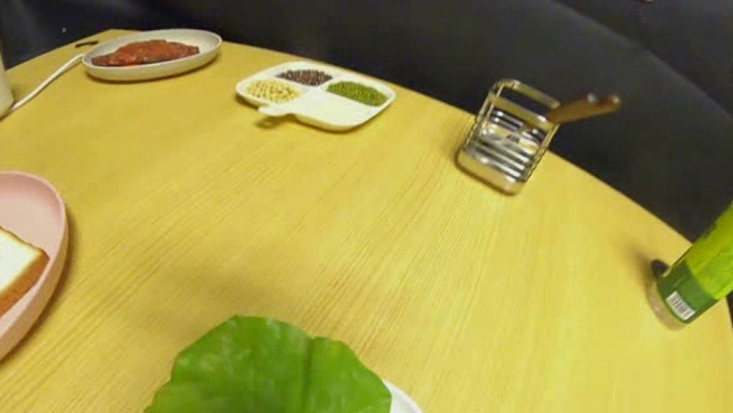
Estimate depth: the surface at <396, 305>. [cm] 27.5 cm
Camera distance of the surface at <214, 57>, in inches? 22.8 in
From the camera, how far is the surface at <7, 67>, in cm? 75.3 cm
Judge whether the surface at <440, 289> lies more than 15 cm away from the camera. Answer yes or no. Yes
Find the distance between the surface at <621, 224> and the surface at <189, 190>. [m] 0.459 m
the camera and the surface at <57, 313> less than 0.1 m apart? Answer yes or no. No
